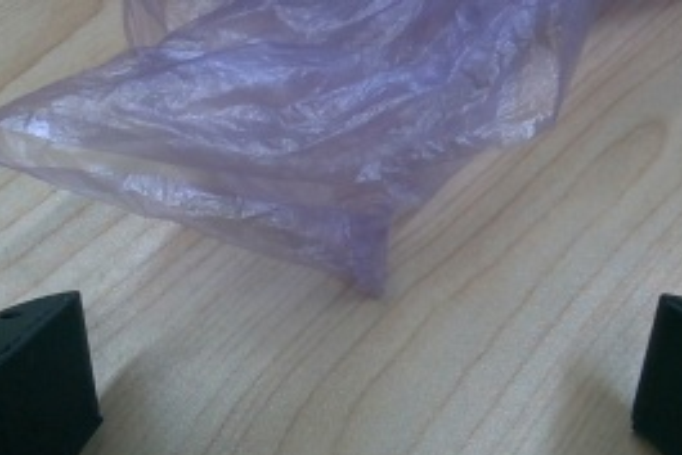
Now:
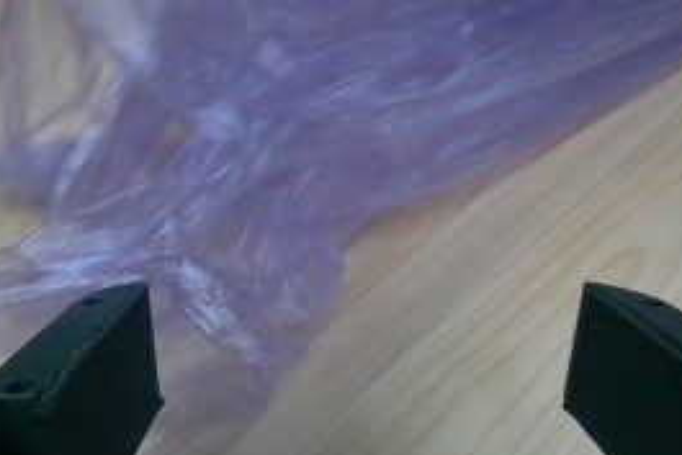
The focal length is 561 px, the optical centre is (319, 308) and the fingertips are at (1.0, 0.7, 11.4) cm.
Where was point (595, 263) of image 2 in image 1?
[607, 137]
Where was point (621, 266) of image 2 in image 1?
[640, 140]
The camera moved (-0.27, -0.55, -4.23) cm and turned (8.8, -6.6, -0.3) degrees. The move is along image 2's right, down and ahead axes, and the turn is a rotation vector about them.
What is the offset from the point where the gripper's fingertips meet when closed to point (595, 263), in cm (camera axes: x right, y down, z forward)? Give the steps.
Match in image 1: (607, 137)
Lens distortion: small
With the camera's turn undone = (607, 137) rotated by (-8.8, 6.6, 0.3) degrees = (683, 221)
Disparity in x = 683 − 595 = 88 px
Pixels from centre = 683 − 319 = 364 px
Depth = (focal length × move right − pixels from centre × move ahead) ÷ disparity = (561 × (-0.27) − 364 × (-4.23)) ÷ 88 = (-151.47 − (-1539.72)) ÷ 88 = 1388.25 ÷ 88 = 15.8 cm
Right of the camera = (x − centre x) × depth ÷ focal length = (595 − 319) × 15.8 ÷ 561 = 7.8 cm
Down from the camera = (y − centre y) × depth ÷ focal length = (263 − 308) × 15.8 ÷ 561 = -1.3 cm
From the fingertips = (right, down, depth) − fingertips = (7.8, -1.3, 15.8) − (1.0, 0.7, 11.4) = (6.8, -2.0, 4.4) cm
Between the fingers? no
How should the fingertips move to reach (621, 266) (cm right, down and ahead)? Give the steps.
Match in image 1: (640, 140)
Lens distortion: small
With the camera's turn undone = (640, 140) rotated by (-8.8, 6.6, 0.3) degrees = (720, 223)
Disparity in x = 720 − 621 = 99 px
Pixels from centre = 720 − 319 = 401 px
Depth = (focal length × move right − pixels from centre × move ahead) ÷ disparity = (561 × (-0.27) − 401 × (-4.23)) ÷ 99 = (-151.47 − (-1696.23)) ÷ 99 = 1544.76 ÷ 99 = 15.6 cm
Right of the camera = (x − centre x) × depth ÷ focal length = (621 − 319) × 15.6 ÷ 561 = 8.4 cm
Down from the camera = (y − centre y) × depth ÷ focal length = (266 − 308) × 15.6 ÷ 561 = -1.2 cm
From the fingertips = (right, down, depth) − fingertips = (8.4, -1.2, 15.6) − (1.0, 0.7, 11.4) = (7.4, -1.9, 4.2) cm
Between the fingers? no
